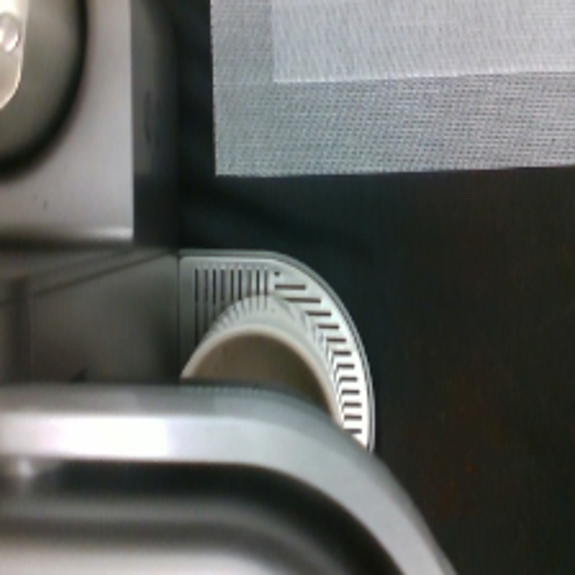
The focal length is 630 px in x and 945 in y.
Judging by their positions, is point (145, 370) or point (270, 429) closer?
point (270, 429)

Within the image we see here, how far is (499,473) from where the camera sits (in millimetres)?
440

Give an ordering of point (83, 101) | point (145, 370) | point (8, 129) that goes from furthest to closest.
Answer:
1. point (145, 370)
2. point (83, 101)
3. point (8, 129)

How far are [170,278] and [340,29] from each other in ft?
0.525

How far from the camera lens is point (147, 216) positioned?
0.329 m

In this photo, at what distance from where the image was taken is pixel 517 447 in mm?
439

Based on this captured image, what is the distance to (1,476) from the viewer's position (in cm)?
14.8

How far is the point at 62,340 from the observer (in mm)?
215

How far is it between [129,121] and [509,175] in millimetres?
260

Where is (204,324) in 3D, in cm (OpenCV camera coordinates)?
(-6.1, 1.6, 41.6)

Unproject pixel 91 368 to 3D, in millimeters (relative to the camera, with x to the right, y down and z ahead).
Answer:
(-79, 20, 242)

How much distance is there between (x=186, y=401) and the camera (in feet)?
0.504

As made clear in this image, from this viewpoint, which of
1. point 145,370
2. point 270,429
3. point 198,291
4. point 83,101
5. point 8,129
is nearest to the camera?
point 270,429

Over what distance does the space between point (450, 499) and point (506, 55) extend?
0.206 meters

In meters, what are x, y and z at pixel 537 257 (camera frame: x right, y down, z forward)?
(0.164, -0.014, 0.433)

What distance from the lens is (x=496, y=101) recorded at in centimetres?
42.9

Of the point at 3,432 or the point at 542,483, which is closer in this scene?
the point at 3,432

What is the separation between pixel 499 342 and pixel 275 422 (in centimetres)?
32.5

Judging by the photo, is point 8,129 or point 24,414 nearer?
point 24,414

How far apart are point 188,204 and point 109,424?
0.953 feet

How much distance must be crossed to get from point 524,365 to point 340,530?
0.327m

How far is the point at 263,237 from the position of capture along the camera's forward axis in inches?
17.00

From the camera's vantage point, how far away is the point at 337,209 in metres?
0.432
